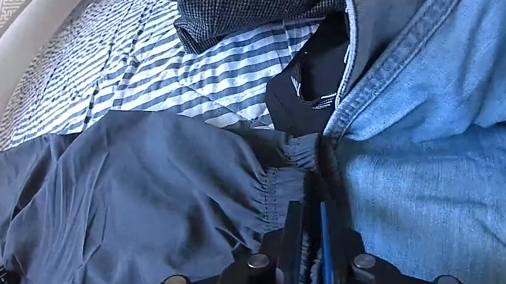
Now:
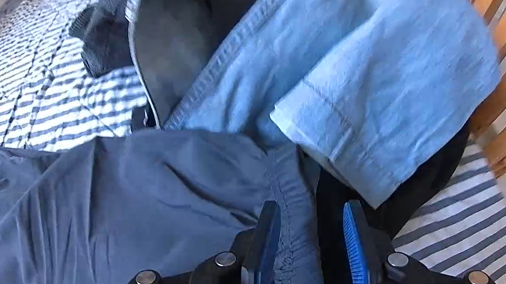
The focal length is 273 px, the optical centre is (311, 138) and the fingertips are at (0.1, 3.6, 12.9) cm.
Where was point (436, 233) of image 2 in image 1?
out of view
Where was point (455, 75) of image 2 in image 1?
out of view
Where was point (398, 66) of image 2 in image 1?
out of view
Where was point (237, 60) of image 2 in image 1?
out of view
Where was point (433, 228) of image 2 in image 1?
out of view
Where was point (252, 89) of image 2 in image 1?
[501, 23]
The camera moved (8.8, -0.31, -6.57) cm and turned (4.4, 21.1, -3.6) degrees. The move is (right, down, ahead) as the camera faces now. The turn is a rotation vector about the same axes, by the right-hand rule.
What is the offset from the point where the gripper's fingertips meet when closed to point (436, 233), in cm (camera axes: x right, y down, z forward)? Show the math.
Match in image 1: out of view, so can't triangulate
Depth ≈ 21.6 cm
Right of the camera ≈ 11.3 cm
Down from the camera ≈ 8.6 cm
Offset = (right, down, depth) - fingertips = (11.3, 8.6, 21.6) - (0.1, 3.6, 12.9) = (11.2, 5.0, 8.7) cm
Between the fingers? no
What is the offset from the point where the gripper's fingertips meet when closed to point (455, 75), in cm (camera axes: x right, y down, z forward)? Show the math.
Match in image 1: out of view, so can't triangulate
Depth ≈ 20.3 cm
Right of the camera ≈ 12.2 cm
Down from the camera ≈ -5.3 cm
Offset = (right, down, depth) - fingertips = (12.2, -5.3, 20.3) - (0.1, 3.6, 12.9) = (12.1, -8.9, 7.4) cm
Between the fingers? no
